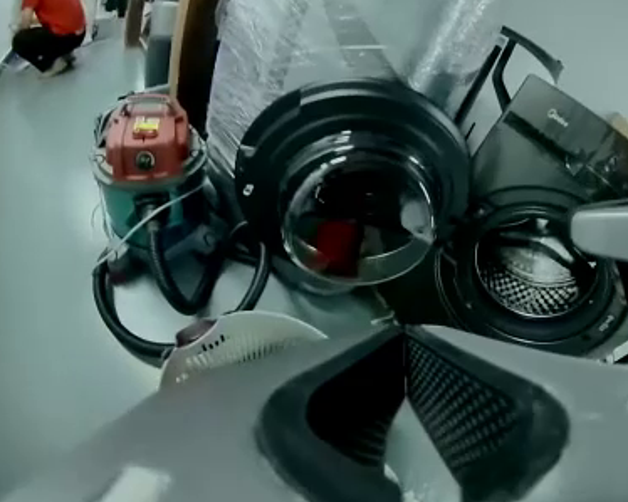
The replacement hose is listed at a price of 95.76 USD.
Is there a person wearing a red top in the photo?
Yes, there is.
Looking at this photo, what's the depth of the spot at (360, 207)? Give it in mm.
That's 440 millimeters.
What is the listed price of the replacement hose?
95.76 USD
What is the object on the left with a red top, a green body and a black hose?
It is a canister vacuum cleaner.
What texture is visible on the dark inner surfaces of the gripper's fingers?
The inner surfaces bear a grid-like pattern of small raised or recessed cells.
